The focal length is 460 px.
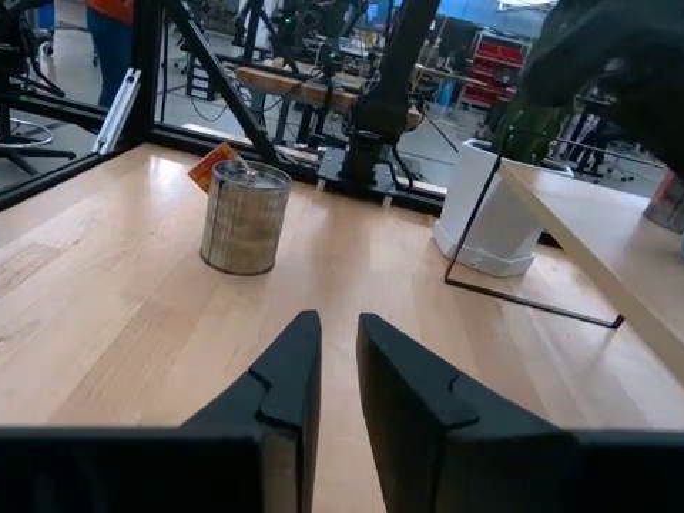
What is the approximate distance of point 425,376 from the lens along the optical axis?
0.07m

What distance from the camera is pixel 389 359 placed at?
82mm

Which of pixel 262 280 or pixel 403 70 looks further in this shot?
pixel 403 70

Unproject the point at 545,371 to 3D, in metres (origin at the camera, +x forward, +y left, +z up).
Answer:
(0.428, -0.180, -0.102)

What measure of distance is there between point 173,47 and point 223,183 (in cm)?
44.7

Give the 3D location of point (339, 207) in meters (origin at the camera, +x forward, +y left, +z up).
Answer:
(0.674, 0.005, 0.071)

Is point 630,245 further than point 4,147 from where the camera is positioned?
No

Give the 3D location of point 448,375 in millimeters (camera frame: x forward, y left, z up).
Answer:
(76, -17, -19)

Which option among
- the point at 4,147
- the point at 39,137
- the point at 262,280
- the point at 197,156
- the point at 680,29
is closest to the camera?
the point at 680,29

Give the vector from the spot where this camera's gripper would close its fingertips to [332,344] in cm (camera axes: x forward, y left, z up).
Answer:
(26.7, 0.9, -5.3)

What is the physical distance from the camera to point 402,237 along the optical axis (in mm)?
632

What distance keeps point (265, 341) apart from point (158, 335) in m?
0.08

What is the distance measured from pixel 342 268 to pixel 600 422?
0.26 metres

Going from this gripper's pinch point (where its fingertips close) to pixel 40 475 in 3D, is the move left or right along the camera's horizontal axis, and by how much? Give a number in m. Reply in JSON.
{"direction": "left", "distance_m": 0.023}

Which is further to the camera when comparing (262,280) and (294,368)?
(262,280)

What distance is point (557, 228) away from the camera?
32.7 cm

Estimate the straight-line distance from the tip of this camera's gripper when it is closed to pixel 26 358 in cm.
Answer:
26.2

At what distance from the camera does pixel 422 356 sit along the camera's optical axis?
8.3cm

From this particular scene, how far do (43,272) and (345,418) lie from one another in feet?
0.87

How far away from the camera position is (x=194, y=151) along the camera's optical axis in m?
0.72

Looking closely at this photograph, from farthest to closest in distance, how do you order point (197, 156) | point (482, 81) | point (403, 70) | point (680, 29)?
point (482, 81), point (197, 156), point (403, 70), point (680, 29)

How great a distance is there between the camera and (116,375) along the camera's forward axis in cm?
28.3

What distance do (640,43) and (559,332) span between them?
326mm

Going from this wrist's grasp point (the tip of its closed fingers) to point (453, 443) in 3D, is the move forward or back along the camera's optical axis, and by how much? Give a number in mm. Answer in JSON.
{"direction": "back", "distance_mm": 51}

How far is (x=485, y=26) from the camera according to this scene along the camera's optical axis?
11.985 ft

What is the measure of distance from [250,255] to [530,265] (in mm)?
411

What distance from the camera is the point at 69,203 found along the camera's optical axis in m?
0.47
